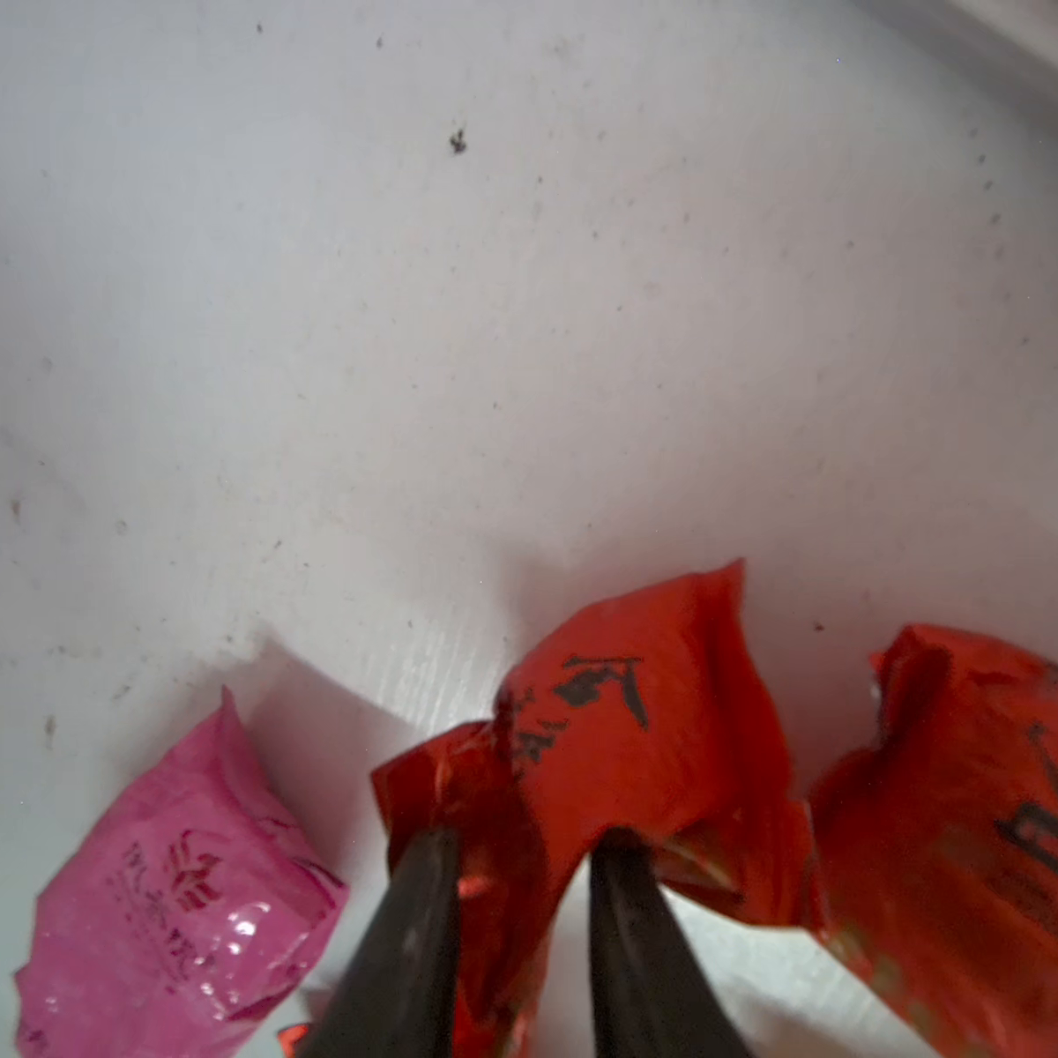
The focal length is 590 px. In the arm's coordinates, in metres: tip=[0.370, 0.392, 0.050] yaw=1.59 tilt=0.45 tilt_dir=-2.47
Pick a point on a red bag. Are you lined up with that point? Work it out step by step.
Red bag: at (632, 733)
Spot straight below the gripper: (544, 866)
Error right in the image: about 0.014 m
Error up in the image: about 0.025 m
Image right, in the arm's axes = (cos(yaw), sin(yaw)) = (cos(1.59), sin(1.59)) = (-0.019, 1.000)
Image up, in the arm's axes = (-sin(yaw), cos(yaw)) = (-1.000, -0.019)
Move = error right * image right + error up * image up = 0.014 * (-0.019, 1.000) + 0.025 * (-1.000, -0.019) = (-0.025, 0.014) m
Goal = tip + move = (0.370, 0.392) + (-0.025, 0.014) = (0.345, 0.406) m
Length of the move = sqrt((-0.025)^2 + 0.014^2) = 0.029 m
Lined up (within 0.02 m)? 0.029 >= 0.02, so no
